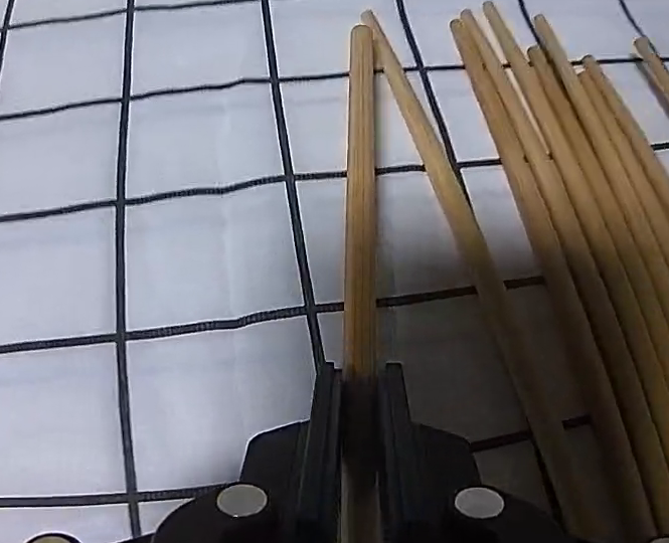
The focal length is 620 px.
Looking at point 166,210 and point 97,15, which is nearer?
point 166,210

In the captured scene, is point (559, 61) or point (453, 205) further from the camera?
point (559, 61)

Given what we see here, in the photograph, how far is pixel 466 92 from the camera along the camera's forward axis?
184 mm

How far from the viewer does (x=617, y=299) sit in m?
0.151

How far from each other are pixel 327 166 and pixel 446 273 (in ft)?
0.145

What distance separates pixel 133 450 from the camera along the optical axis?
0.431ft

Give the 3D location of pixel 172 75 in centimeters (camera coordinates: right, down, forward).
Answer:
(-5.1, -6.0, 18.1)

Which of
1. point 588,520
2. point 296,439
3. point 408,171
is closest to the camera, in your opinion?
point 296,439

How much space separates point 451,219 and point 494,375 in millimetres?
43

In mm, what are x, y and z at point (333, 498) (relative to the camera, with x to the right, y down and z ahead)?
(0, 33, 84)

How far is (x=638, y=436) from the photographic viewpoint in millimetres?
134

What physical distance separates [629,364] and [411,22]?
5.18 inches

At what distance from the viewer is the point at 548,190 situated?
0.166m

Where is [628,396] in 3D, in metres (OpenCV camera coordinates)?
(0.072, 0.032, 0.138)

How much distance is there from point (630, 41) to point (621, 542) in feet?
0.576

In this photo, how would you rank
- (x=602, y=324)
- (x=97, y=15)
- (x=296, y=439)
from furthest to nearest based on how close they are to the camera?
(x=97, y=15) → (x=602, y=324) → (x=296, y=439)

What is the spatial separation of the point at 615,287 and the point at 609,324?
0.011 m

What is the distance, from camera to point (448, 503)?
0.081 metres

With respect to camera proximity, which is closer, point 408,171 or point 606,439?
point 606,439

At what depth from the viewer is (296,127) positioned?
0.174 metres

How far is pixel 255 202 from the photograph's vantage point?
6.37 inches

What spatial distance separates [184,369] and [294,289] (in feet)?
0.109

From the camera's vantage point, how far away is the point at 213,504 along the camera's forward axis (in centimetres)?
8.0
